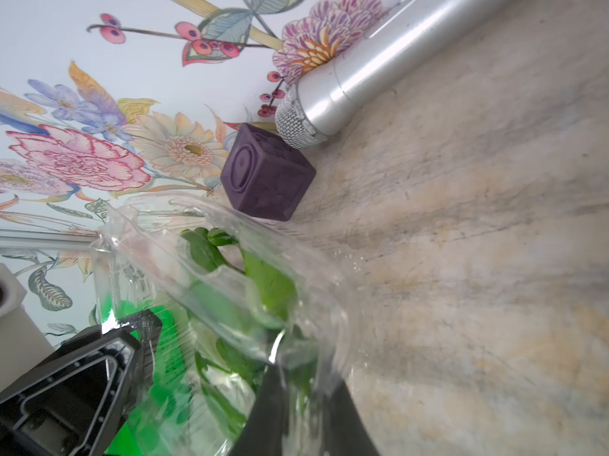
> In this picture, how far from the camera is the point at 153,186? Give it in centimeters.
Approximately 36.7 centimeters.
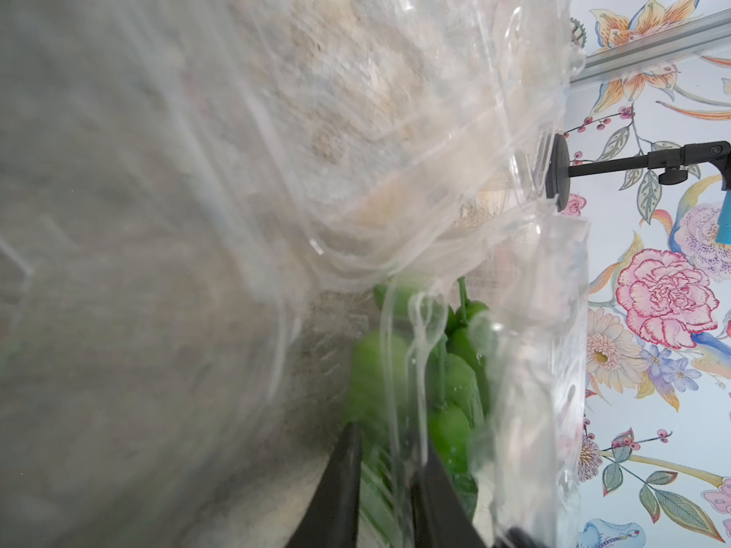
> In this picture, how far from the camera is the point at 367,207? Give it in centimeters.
Approximately 13.3 centimeters.
